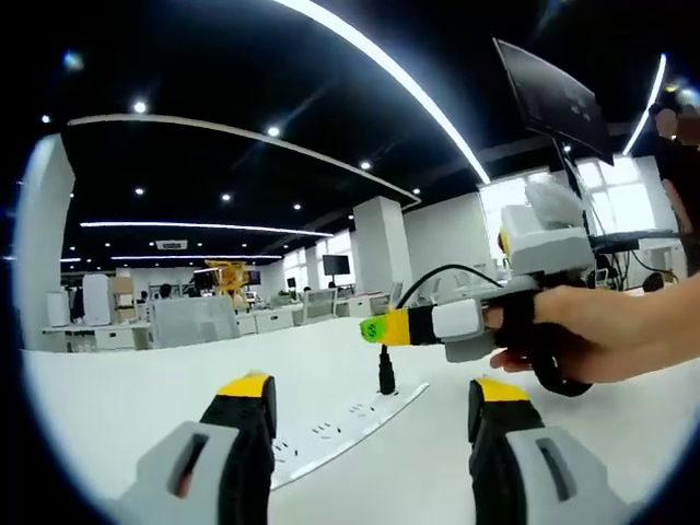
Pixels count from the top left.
Quick one: depth of point (400, 406)? No need to be exact. Write numbers in words.
twenty centimetres
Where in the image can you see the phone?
not in view
What's the distance to the long white power strip at (328, 424) from the camera position? No need to be exact. Write numbers in words.
seventeen centimetres
